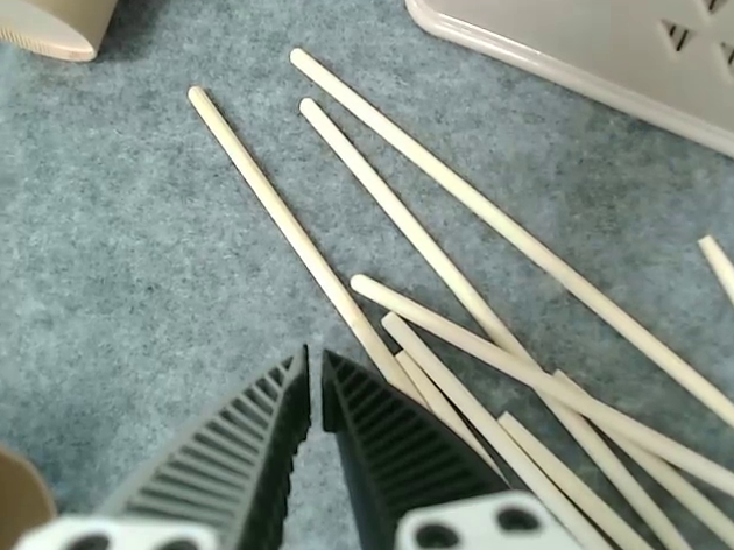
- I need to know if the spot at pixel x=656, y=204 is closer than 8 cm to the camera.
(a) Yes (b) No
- b
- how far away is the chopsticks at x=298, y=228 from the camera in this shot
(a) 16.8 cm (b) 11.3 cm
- a
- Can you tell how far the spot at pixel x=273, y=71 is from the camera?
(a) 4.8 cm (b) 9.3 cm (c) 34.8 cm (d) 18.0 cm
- d
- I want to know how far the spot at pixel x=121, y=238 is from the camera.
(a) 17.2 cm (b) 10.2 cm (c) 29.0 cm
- a
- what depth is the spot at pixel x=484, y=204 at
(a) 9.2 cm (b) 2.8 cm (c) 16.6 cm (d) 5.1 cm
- c
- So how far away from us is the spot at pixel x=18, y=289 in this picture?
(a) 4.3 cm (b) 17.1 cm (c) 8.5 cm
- b
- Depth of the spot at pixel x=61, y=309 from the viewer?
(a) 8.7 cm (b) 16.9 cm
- b
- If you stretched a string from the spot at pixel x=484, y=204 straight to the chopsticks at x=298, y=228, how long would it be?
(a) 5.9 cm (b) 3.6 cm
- a
